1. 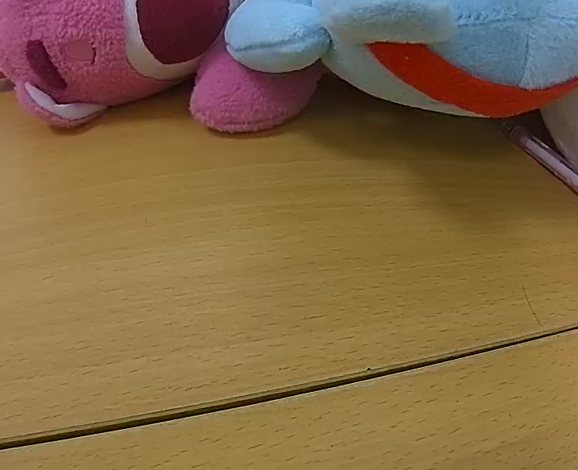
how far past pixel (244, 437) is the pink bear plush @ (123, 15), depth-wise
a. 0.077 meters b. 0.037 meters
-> a. 0.077 meters
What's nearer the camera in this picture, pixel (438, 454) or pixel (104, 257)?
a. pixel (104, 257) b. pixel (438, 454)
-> b. pixel (438, 454)
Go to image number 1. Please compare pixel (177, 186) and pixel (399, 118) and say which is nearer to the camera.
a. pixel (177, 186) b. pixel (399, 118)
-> a. pixel (177, 186)
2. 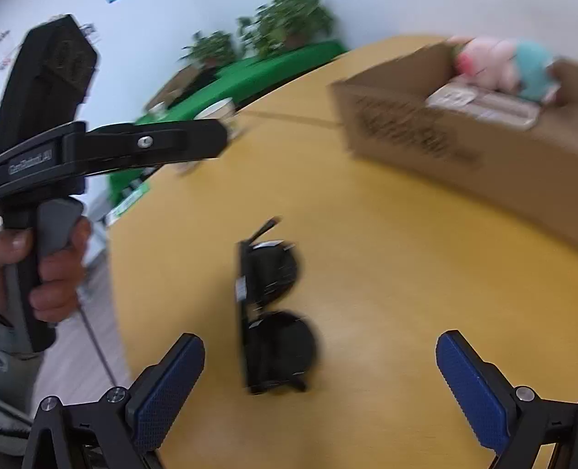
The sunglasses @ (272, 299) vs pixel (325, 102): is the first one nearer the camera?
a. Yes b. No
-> a. Yes
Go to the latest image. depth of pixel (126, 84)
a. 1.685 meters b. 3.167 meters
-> a. 1.685 meters
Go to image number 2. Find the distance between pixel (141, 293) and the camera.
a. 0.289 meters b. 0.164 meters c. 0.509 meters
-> a. 0.289 meters
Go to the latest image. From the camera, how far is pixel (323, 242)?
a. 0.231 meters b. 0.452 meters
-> a. 0.231 meters
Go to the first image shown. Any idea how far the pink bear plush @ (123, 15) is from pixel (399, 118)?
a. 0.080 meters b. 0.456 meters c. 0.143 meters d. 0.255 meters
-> c. 0.143 meters
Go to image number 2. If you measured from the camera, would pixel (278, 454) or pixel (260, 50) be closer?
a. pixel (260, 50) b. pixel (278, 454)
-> b. pixel (278, 454)
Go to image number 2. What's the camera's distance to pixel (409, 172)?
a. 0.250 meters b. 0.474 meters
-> a. 0.250 meters
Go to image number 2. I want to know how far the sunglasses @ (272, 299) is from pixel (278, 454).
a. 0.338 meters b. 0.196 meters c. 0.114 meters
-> c. 0.114 meters
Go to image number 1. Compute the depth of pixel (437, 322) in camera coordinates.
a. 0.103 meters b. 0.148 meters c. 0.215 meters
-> b. 0.148 meters
